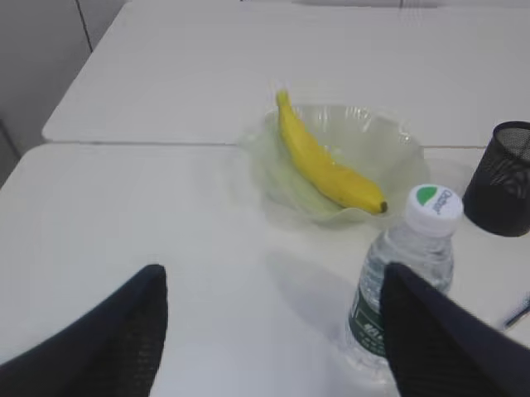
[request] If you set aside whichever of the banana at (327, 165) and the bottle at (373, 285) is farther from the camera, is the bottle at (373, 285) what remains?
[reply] Yes.
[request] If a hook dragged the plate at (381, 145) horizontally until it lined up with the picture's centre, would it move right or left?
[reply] Left.
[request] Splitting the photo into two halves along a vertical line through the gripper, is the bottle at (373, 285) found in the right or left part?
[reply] Right.
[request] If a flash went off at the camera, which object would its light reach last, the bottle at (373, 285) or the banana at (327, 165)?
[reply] The banana.
